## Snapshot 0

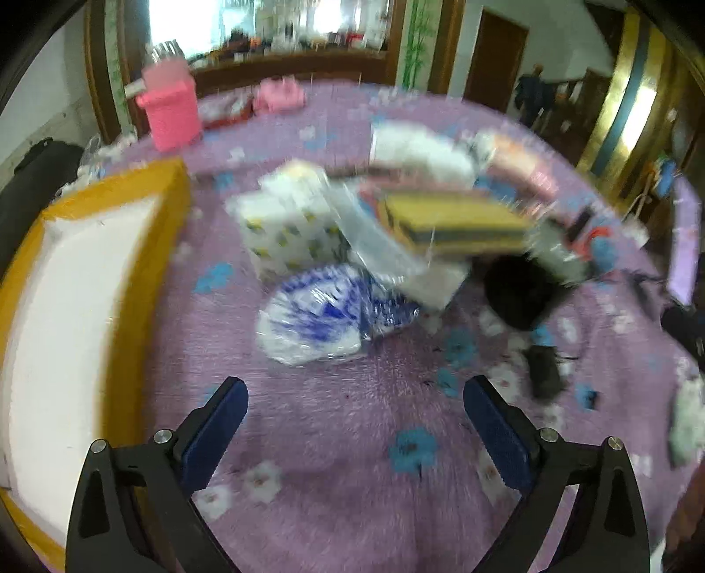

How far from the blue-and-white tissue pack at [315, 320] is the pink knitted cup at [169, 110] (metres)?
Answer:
0.365 m
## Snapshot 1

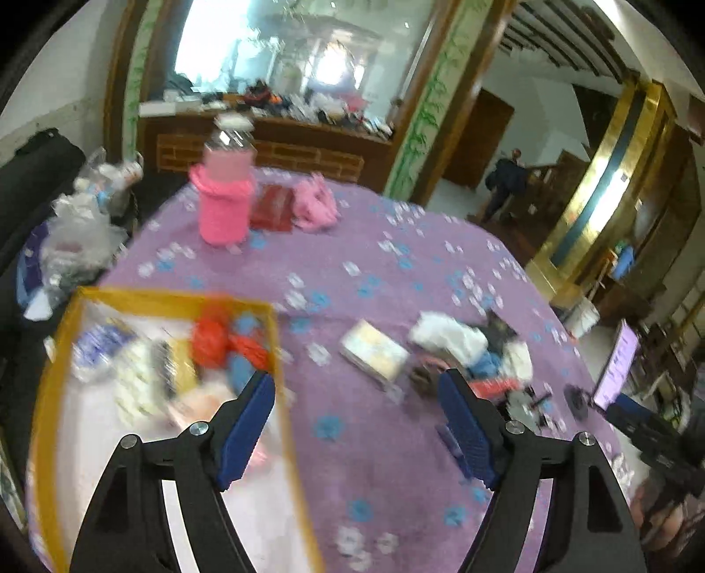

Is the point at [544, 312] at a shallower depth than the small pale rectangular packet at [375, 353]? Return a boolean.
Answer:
false
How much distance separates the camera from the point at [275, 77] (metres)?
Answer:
0.888 m
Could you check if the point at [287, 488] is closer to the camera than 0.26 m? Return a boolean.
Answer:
true
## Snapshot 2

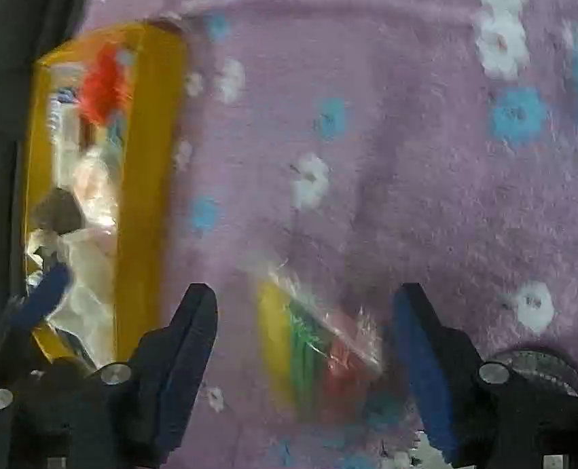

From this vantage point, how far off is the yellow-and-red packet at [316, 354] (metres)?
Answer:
0.202 m
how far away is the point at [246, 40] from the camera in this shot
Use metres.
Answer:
0.221 m
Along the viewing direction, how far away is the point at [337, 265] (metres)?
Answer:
0.191 m
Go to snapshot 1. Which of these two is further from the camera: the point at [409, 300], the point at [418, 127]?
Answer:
the point at [418, 127]
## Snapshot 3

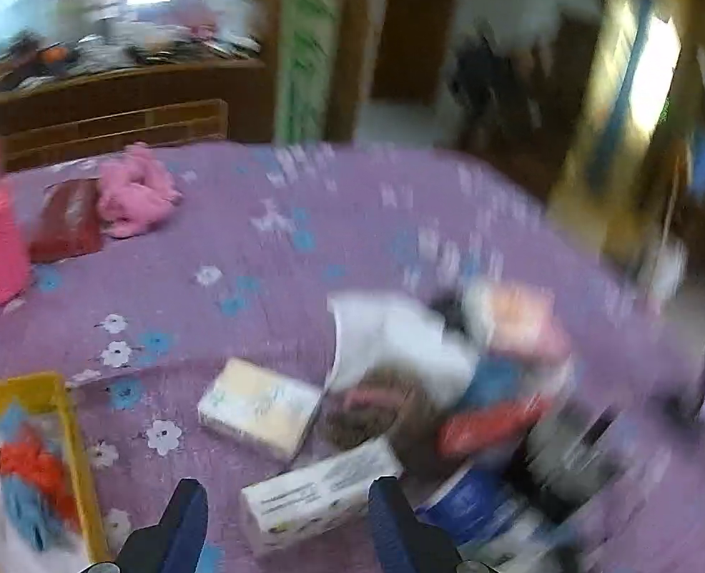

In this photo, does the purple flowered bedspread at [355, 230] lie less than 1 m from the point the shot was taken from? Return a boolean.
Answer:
true
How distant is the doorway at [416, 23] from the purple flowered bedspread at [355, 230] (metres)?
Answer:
4.717 m
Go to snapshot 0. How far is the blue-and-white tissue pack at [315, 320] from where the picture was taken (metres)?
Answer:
0.117 m
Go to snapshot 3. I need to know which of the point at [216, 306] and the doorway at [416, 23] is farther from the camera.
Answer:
the doorway at [416, 23]
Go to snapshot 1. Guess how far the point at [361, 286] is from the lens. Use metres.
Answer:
0.389 m
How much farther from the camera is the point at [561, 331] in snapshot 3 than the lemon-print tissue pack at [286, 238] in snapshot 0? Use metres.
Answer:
0.254 m
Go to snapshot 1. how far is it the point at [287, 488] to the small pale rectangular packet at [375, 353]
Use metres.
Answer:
0.167 m
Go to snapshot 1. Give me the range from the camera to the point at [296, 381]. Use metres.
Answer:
0.258 m
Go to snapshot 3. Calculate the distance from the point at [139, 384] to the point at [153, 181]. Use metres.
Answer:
0.306 m
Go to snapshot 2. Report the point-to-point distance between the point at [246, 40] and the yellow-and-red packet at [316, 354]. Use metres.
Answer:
0.175 m
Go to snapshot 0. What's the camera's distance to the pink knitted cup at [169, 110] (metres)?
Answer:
0.229 m
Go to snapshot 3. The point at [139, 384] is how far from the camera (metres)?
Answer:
0.250 m
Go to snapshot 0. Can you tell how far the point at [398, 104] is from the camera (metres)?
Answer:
0.397 m
